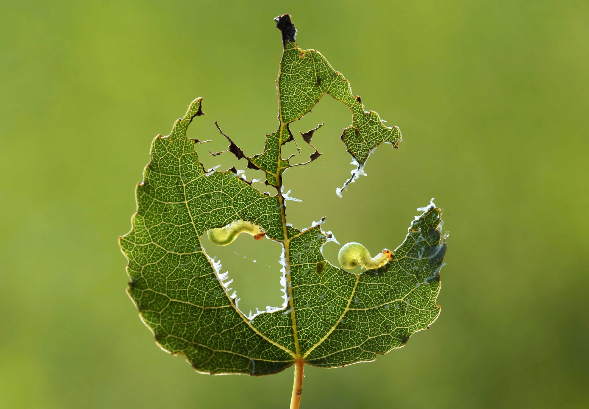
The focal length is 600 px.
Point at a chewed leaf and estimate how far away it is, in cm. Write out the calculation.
Position in the image: (308, 279)
Opposite edges: (137, 191), (435, 315)
Size in pixels = √((435 − 137)² + (315 − 191)²) = 323 px
Real size ≈ 4.9 cm
Distance = focal length × real size ÷ size in pixels = 600 × 4.9 ÷ 323 = 9.1 cm
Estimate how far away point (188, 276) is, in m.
0.090
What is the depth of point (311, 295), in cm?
9.4
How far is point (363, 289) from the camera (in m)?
0.093
